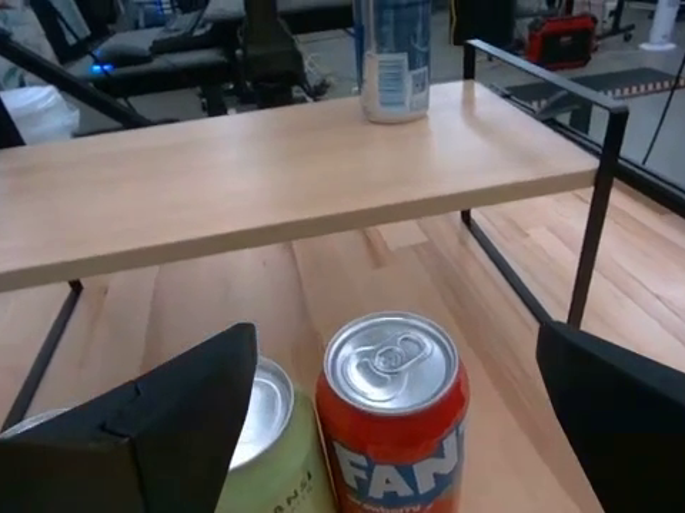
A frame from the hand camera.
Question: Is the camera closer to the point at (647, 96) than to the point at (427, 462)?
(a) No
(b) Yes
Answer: a

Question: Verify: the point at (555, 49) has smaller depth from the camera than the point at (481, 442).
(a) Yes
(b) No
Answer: b

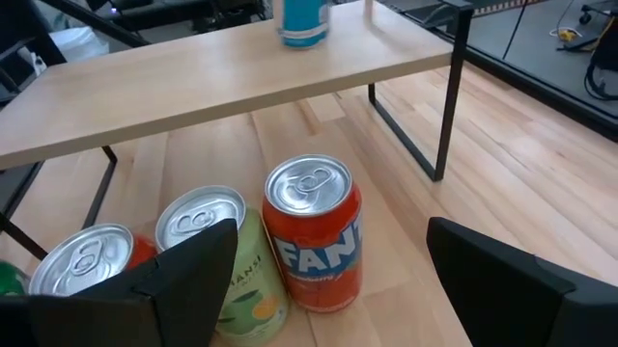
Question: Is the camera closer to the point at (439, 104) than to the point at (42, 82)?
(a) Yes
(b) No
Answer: b

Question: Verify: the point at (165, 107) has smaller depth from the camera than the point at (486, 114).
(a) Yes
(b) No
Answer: a

